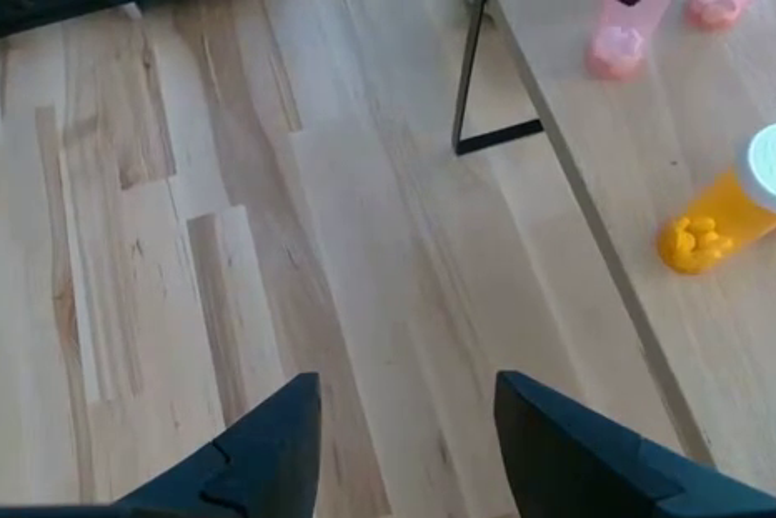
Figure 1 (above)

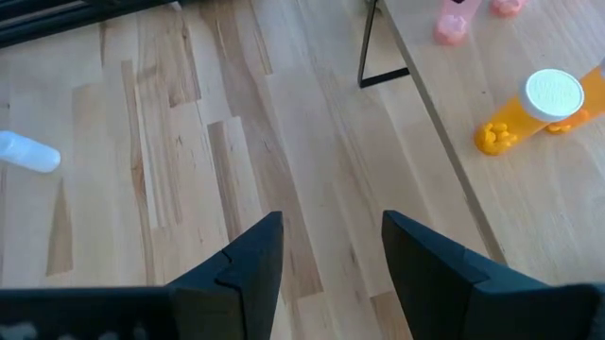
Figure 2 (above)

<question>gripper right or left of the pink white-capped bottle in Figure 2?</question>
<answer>left</answer>
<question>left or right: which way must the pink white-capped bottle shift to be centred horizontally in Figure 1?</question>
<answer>left</answer>
